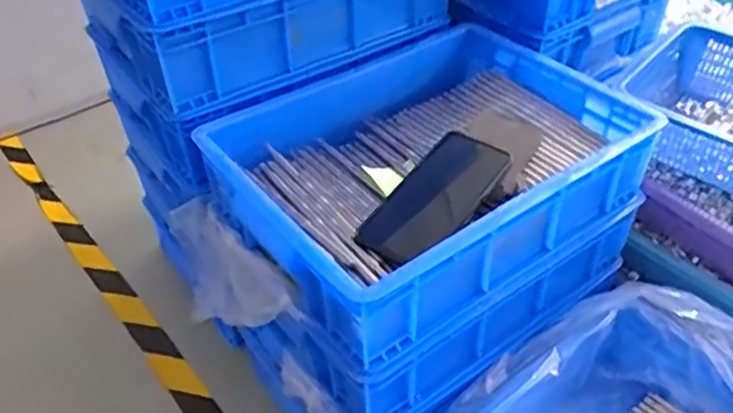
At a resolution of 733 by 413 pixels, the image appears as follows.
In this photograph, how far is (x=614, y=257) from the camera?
795 millimetres

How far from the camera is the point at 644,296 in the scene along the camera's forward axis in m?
0.72

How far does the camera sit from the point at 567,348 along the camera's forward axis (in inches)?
27.86

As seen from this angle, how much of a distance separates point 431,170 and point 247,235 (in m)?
0.21

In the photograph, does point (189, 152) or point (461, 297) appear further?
point (189, 152)

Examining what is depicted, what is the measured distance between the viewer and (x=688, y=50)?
881mm

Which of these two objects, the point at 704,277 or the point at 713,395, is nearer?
the point at 713,395

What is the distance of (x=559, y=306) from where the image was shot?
0.74m

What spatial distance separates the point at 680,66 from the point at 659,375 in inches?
16.58

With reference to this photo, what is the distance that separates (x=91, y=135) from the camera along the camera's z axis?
4.810 ft

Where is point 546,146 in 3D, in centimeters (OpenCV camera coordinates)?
(19.6, -6.6, 70.7)

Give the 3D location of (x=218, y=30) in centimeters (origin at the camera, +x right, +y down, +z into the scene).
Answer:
(-15.4, -18.3, 67.7)

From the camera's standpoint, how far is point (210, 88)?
715 mm

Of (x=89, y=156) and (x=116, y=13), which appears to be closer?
(x=116, y=13)

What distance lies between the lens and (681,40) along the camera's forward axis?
87.6 cm

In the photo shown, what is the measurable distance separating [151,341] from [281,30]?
56.6cm

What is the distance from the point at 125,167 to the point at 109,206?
0.306 feet

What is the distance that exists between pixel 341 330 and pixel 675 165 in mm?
499

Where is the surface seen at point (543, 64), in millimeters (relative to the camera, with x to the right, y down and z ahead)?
(213, -170, 779)

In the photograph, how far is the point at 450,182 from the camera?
2.066 feet

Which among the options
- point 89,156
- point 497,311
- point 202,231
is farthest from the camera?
point 89,156

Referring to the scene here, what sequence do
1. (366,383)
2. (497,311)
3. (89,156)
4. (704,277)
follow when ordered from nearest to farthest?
(366,383)
(497,311)
(704,277)
(89,156)

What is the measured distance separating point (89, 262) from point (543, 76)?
2.810 ft
